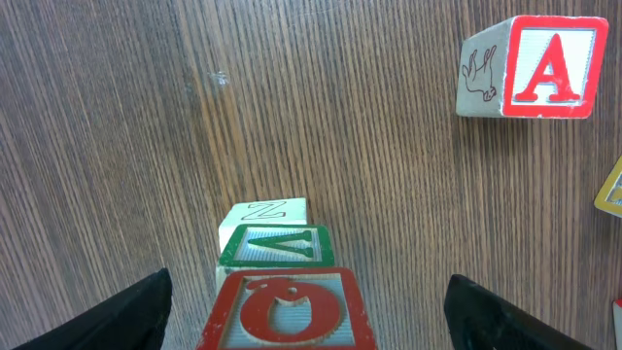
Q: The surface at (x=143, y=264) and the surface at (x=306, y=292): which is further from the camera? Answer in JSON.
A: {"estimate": "surface at (x=143, y=264)"}
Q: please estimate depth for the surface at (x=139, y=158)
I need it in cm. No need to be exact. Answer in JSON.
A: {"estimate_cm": 13}
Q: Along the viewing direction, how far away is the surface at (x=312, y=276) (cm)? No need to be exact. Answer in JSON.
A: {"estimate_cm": 7}
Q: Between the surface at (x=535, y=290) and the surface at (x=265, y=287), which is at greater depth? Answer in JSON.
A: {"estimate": "surface at (x=535, y=290)"}
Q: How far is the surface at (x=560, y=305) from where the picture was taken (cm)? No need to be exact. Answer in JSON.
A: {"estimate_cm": 15}
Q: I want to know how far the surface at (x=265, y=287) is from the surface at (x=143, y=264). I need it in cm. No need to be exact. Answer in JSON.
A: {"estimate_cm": 10}
